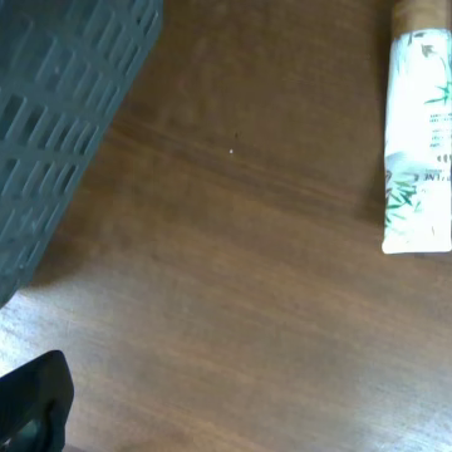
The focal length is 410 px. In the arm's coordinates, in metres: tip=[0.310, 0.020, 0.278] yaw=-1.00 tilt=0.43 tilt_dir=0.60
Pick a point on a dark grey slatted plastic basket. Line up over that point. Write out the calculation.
Dark grey slatted plastic basket: pixel (4, 74)
Going straight down, the gripper lands at: (279, 254)
Offset right in the picture ≈ -0.135 m
Offset up in the picture ≈ 0.104 m
Picture right, in the arm's axes = (cos(yaw), sin(yaw)) = (cos(-1.00), sin(-1.00)) = (0.540, -0.841)
Picture up, in the arm's axes = (-sin(yaw), cos(yaw)) = (0.841, 0.540)
Move = offset right × picture right + offset up × picture up = -0.135 × (0.540, -0.841) + 0.104 × (0.841, 0.540) = (0.015, 0.170) m
Target = tip + move = (0.310, 0.020) + (0.015, 0.170) = (0.325, 0.190) m
Length of the move = √(0.015² + 0.170²) = 0.171 m
Lined up to begin with (within 0.02 m)? 0.171 ≥ 0.02, so no
